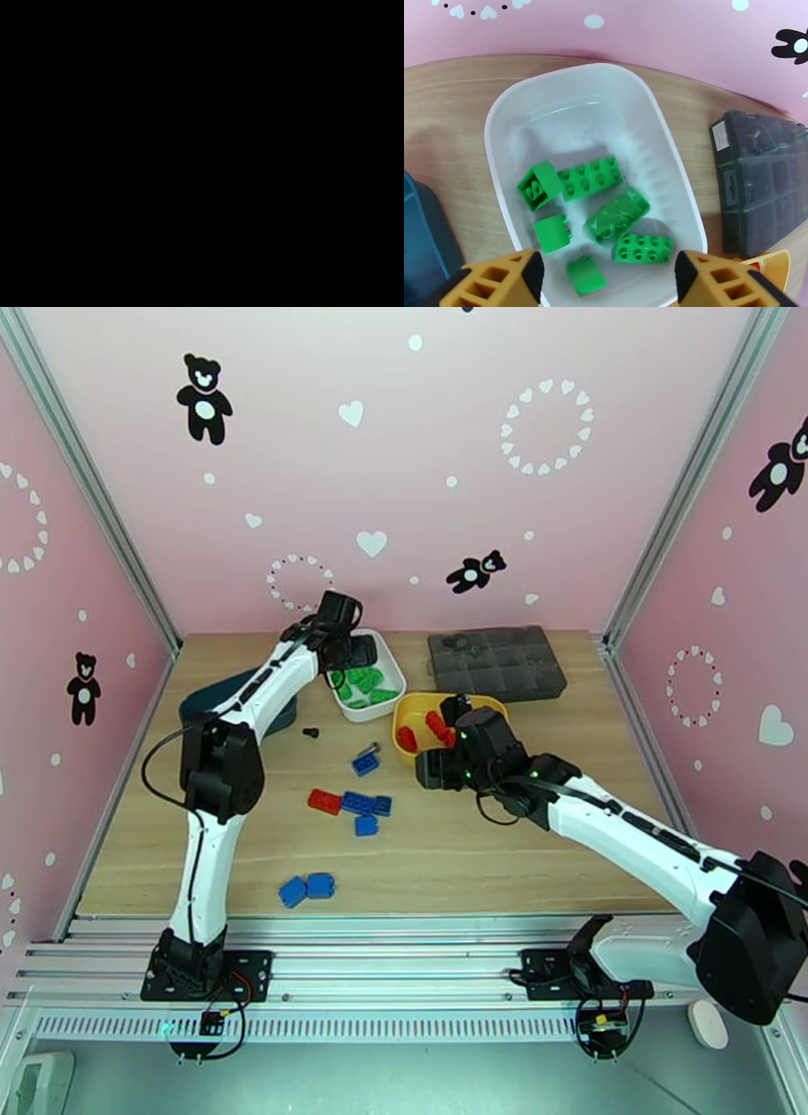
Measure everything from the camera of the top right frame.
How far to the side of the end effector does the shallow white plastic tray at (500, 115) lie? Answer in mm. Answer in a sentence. Lining my fingers up with the shallow white plastic tray at (500, 115) takes a sideways move of 100 millimeters left.
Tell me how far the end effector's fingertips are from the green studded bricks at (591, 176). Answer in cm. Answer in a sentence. The gap between the jaw tips and the green studded bricks at (591, 176) is about 13 centimeters.
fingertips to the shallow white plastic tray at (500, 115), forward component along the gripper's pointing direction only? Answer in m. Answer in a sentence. Looking down the gripper's axis, the fingertips are behind the shallow white plastic tray at (500, 115) by 0.12 meters.
